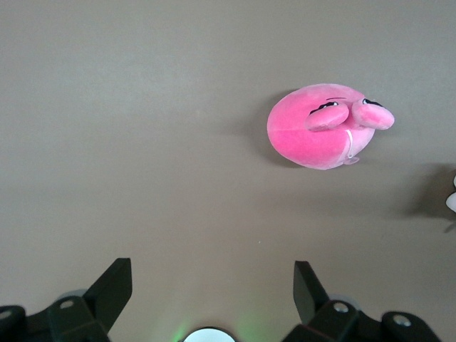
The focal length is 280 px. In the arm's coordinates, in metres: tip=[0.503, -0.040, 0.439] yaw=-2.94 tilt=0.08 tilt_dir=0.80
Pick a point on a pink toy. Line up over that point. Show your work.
Pink toy: at (322, 124)
Where the gripper would land: (238, 175)
Error right in the picture ~ 0.125 m
Error up in the picture ~ 0.099 m
Picture right, in the arm's axes = (cos(yaw), sin(yaw)) = (cos(-2.94), sin(-2.94)) = (-0.980, -0.200)
Picture up, in the arm's axes = (-sin(yaw), cos(yaw)) = (0.200, -0.980)
Move = error right * picture right + error up * picture up = 0.125 * (-0.980, -0.200) + 0.099 * (0.200, -0.980) = (-0.103, -0.122) m
New position = tip + move = (0.503, -0.040) + (-0.103, -0.122) = (0.400, -0.162) m
Distance to move = sqrt((-0.103)**2 + (-0.122)**2) = 0.160 m
Lined up before the move (within 0.02 m)? 0.160 >= 0.02, so no
